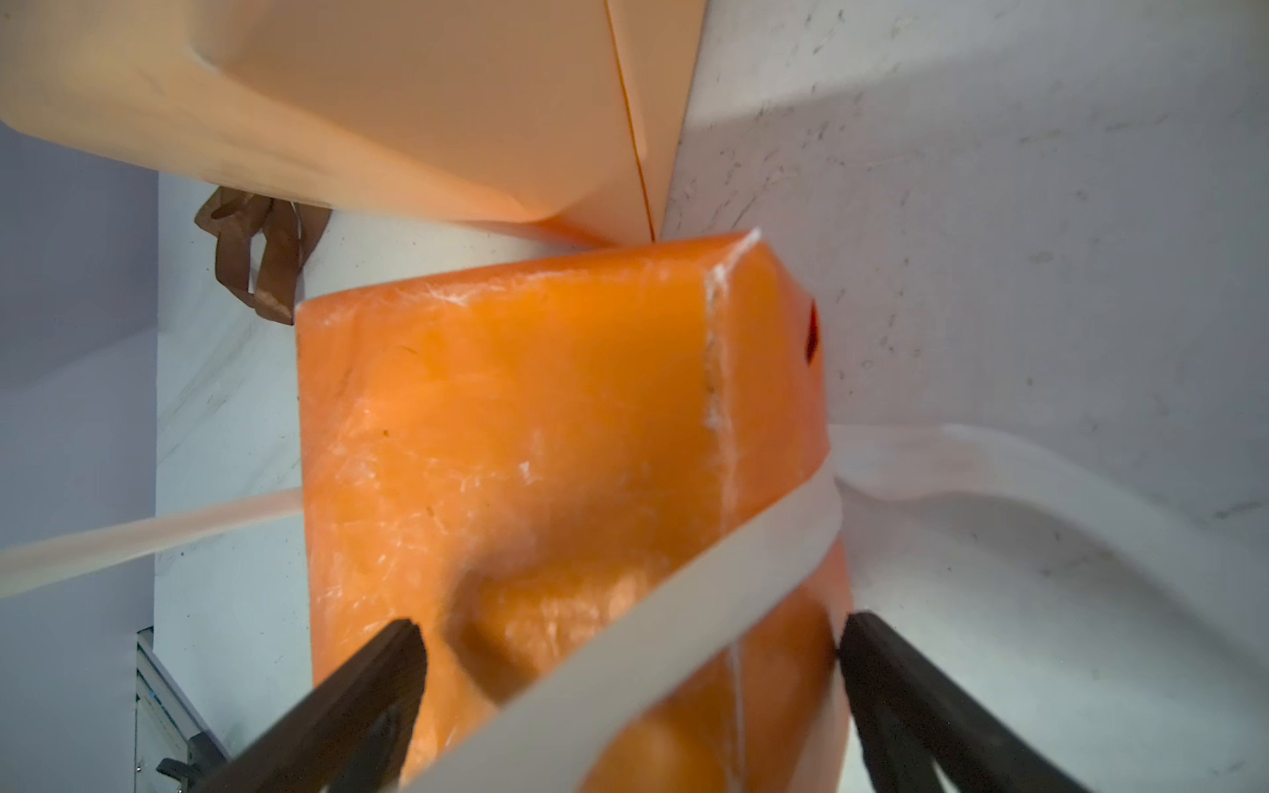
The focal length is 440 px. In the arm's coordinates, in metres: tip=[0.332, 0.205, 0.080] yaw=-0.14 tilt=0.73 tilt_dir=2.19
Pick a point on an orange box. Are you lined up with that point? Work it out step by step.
Orange box: at (515, 425)
Where the gripper would land if lowered vertically: (730, 555)
Error right in the image ~ -0.019 m
Error up in the image ~ 0.044 m
Image right, in the arm's axes = (cos(yaw), sin(yaw)) = (cos(-0.14), sin(-0.14)) = (0.990, -0.140)
Image up, in the arm's axes = (-sin(yaw), cos(yaw)) = (0.140, 0.990)
Move = error right * image right + error up * image up = -0.019 * (0.990, -0.140) + 0.044 * (0.140, 0.990) = (-0.013, 0.046) m
Goal = tip + move = (0.332, 0.205) + (-0.013, 0.046) = (0.319, 0.251) m
Length of the move = sqrt((-0.013)**2 + 0.046**2) = 0.048 m
Lined up (within 0.02 m)? 0.048 >= 0.02, so no
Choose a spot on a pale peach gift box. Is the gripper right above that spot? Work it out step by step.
Pale peach gift box: at (412, 103)
Where the gripper would land if lowered vertically: (730, 555)
Error right in the image ~ -0.019 m
Error up in the image ~ 0.094 m
Image right, in the arm's axes = (cos(yaw), sin(yaw)) = (cos(-0.14), sin(-0.14)) = (0.990, -0.140)
Image up, in the arm's axes = (-sin(yaw), cos(yaw)) = (0.140, 0.990)
Move = error right * image right + error up * image up = -0.019 * (0.990, -0.140) + 0.094 * (0.140, 0.990) = (-0.006, 0.096) m
Goal = tip + move = (0.332, 0.205) + (-0.006, 0.096) = (0.326, 0.301) m
Length of the move = sqrt((-0.006)**2 + 0.096**2) = 0.096 m
Lined up (within 0.02 m)? 0.096 >= 0.02, so no
